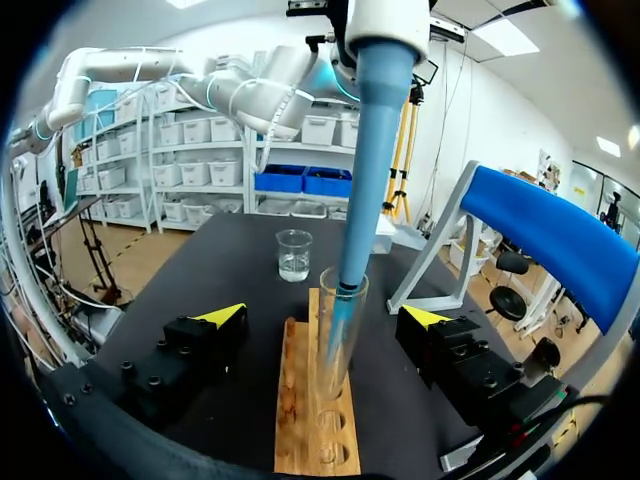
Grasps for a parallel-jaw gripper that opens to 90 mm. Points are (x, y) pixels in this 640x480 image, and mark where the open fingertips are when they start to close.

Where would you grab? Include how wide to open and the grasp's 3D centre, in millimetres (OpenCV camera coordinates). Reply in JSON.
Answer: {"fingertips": [[270, 251], [316, 252]], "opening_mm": 87, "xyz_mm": [-58, 34, 392]}

